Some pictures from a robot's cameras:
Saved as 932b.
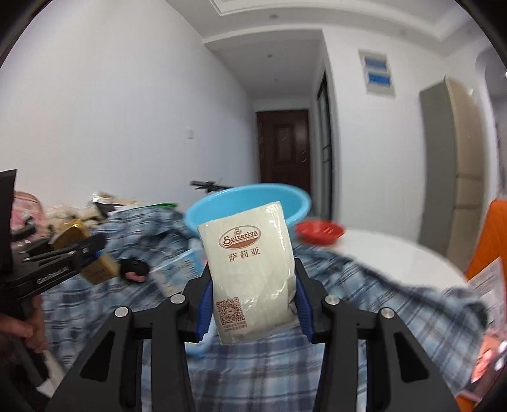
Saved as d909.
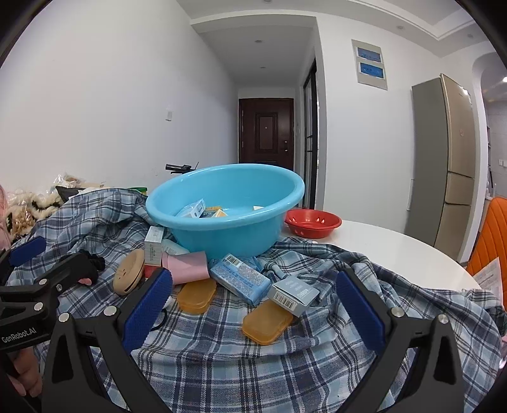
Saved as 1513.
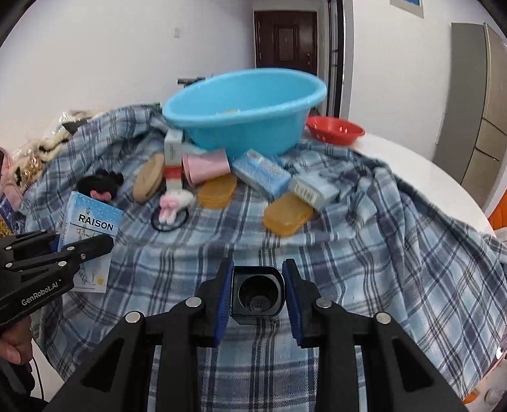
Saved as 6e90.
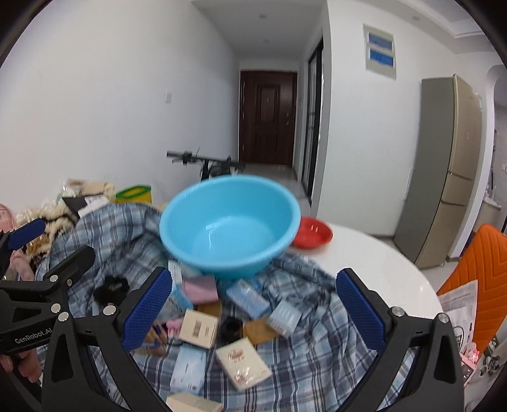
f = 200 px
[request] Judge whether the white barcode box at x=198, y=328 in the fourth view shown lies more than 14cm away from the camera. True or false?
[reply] True.
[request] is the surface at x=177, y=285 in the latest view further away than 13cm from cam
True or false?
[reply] True.
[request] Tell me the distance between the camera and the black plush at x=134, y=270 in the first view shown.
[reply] 31cm.
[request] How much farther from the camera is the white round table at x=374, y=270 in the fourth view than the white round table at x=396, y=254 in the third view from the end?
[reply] 8cm.
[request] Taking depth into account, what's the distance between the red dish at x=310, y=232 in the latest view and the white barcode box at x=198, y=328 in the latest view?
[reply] 44cm.
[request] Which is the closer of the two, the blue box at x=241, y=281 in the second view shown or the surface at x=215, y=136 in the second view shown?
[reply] The blue box at x=241, y=281 in the second view shown.
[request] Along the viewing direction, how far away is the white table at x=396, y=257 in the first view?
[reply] 41cm.
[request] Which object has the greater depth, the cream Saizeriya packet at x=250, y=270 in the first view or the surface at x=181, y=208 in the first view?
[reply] The surface at x=181, y=208 in the first view.
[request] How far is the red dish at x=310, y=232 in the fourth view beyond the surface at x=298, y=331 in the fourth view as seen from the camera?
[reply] 31cm.
